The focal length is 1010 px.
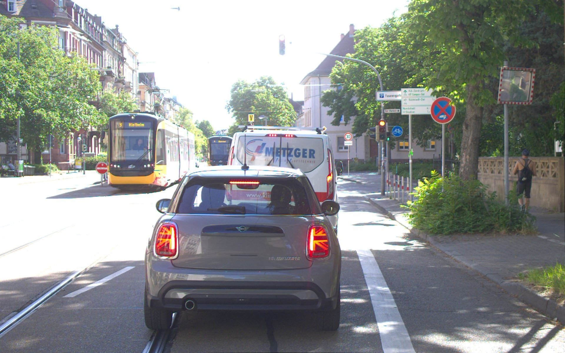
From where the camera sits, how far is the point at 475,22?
19.9 meters

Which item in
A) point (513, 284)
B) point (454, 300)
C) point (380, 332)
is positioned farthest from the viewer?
point (513, 284)

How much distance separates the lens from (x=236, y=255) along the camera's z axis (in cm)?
829

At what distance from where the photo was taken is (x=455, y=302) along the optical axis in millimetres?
11258

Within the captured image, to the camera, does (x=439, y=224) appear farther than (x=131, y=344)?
Yes

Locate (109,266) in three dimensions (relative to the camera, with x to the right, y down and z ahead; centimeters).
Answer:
(-237, 129, 1398)

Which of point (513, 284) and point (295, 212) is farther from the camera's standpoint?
point (513, 284)

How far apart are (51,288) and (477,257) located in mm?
7499

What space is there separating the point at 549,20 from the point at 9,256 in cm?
1494

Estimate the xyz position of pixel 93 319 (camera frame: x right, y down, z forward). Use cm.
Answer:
(-176, 137, 949)

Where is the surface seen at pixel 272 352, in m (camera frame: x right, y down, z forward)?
(-0.06, 1.40, 7.91)

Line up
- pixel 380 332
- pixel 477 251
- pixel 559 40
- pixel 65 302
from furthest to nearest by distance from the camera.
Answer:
pixel 559 40
pixel 477 251
pixel 65 302
pixel 380 332

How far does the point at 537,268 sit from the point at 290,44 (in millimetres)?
27438

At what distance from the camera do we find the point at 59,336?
28.3ft

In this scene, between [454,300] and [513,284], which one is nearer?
[454,300]

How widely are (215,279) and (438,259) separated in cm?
839

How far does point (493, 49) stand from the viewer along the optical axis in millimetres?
20564

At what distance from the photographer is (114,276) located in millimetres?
12795

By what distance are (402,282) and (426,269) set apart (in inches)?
68.6

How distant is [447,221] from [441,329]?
1106 cm

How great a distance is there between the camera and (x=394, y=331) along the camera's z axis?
29.7 ft

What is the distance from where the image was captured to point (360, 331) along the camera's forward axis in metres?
8.96

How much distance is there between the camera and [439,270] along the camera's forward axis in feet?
47.5
